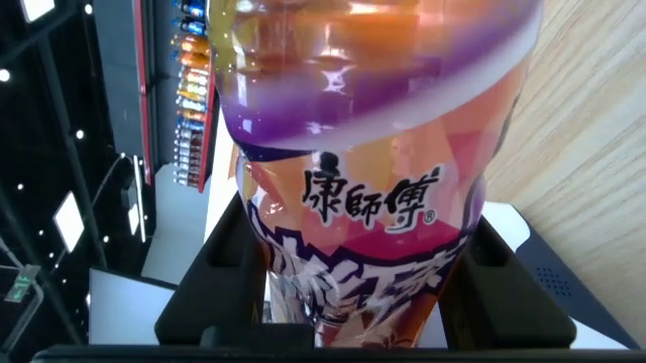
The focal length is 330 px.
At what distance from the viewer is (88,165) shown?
374.5cm

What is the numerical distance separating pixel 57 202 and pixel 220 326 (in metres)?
4.261

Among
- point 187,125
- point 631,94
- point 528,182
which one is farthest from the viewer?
point 187,125

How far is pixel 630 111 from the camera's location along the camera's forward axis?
15.1cm

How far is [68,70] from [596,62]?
412.4 cm

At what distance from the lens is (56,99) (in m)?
3.156

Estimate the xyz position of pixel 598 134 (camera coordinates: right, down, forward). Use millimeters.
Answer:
(136, -24, 162)

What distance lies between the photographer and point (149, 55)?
1814 millimetres

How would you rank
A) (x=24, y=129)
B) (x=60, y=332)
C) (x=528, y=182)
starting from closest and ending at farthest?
(x=528, y=182) → (x=24, y=129) → (x=60, y=332)

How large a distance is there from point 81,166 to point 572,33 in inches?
174.04

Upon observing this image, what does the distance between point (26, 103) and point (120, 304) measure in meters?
3.216

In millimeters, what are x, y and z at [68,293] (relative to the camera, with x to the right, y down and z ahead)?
(-2845, 1245, 3775)

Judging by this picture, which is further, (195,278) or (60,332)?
(60,332)

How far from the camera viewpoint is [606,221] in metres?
0.151

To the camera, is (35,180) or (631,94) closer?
(631,94)

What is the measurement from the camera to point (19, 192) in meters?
2.971

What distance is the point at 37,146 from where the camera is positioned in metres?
3.067

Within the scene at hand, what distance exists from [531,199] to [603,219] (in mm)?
41

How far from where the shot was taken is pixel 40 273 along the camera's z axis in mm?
3354

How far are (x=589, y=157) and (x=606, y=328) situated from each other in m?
0.083

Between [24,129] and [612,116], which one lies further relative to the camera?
[24,129]

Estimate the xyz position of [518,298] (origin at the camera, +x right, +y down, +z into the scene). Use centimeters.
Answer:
(4.3, 2.5, 7.3)

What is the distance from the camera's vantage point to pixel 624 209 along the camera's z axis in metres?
0.146
